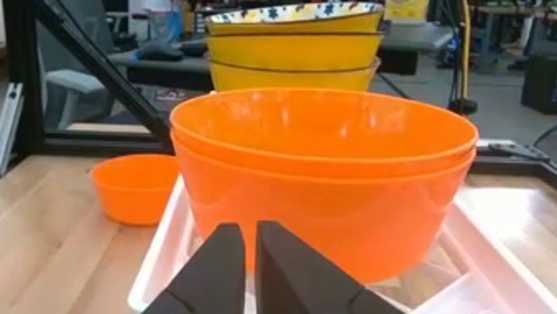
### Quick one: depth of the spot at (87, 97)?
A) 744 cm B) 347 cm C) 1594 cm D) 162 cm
D) 162 cm

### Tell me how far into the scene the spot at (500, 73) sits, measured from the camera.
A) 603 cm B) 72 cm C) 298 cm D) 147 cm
A) 603 cm

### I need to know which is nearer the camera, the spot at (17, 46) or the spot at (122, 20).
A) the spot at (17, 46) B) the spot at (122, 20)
A) the spot at (17, 46)

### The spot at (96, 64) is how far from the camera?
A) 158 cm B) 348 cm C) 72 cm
C) 72 cm

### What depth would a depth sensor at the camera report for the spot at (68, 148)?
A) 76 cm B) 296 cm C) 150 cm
A) 76 cm

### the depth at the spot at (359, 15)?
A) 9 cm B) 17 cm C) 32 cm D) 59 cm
C) 32 cm

